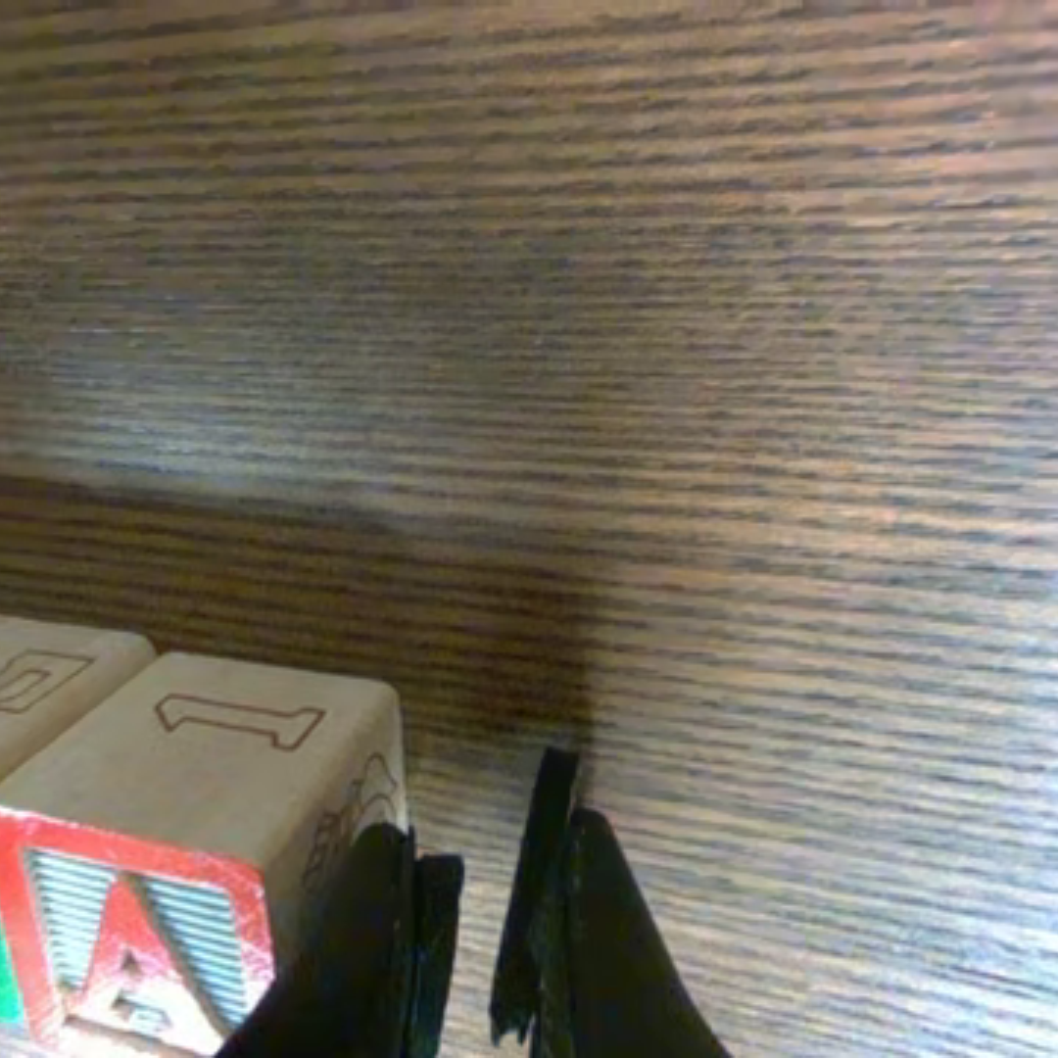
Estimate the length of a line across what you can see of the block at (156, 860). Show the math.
Actual span ≈ 4.4 cm
Endpoints: (24, 1005), (326, 676)
Span in pixels = √((326 − 24)² + (1005 − 676)²) = 447 px
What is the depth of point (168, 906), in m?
0.082
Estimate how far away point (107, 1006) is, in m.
0.090
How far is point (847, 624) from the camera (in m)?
0.084
